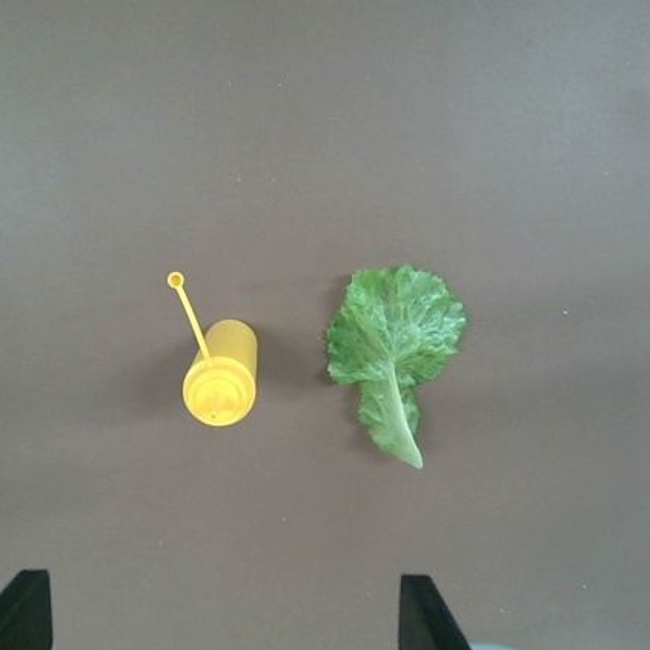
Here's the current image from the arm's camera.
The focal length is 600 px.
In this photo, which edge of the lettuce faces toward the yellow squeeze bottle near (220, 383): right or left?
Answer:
left
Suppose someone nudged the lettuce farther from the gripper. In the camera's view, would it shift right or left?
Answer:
right
